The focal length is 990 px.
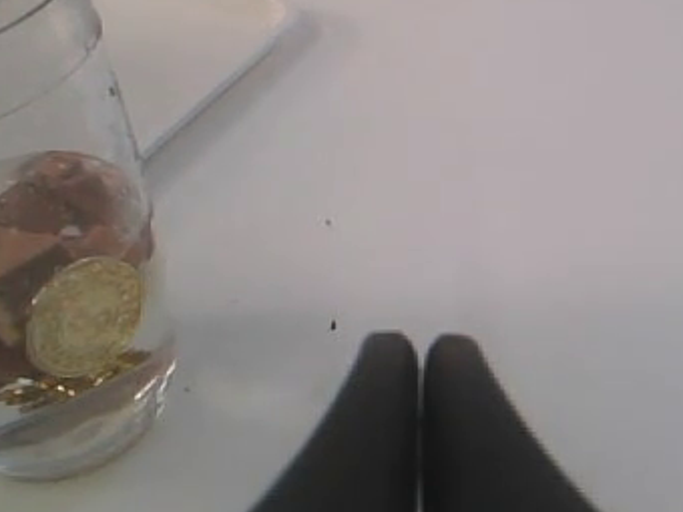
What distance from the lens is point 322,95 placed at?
47.1 centimetres

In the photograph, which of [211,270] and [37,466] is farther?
[211,270]

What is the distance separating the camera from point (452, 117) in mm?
443

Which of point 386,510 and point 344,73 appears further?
point 344,73

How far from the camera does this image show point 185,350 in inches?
13.89

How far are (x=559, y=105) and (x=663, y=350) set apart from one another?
154 mm

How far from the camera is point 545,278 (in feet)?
1.166

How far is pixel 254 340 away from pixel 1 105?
0.483 ft

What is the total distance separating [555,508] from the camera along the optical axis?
0.081 m

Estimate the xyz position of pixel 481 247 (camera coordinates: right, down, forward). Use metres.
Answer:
(0.053, -0.003, 0.372)

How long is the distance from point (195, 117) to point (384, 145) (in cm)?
9.7

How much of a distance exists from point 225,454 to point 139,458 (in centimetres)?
2.7

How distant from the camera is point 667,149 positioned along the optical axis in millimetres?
403

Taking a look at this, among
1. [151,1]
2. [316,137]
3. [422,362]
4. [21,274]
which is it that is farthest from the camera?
[151,1]

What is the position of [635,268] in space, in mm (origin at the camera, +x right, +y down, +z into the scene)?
(106, 4, 353)

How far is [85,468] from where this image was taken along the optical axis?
315 millimetres

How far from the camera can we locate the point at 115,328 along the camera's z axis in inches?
11.24

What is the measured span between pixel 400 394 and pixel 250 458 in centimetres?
21.6

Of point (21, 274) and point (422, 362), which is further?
point (21, 274)

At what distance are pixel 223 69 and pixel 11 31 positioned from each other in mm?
281

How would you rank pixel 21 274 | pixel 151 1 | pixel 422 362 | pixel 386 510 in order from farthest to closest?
pixel 151 1 → pixel 21 274 → pixel 422 362 → pixel 386 510

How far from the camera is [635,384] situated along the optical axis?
0.314 m

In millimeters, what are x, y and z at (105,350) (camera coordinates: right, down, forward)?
(-66, 26, 285)
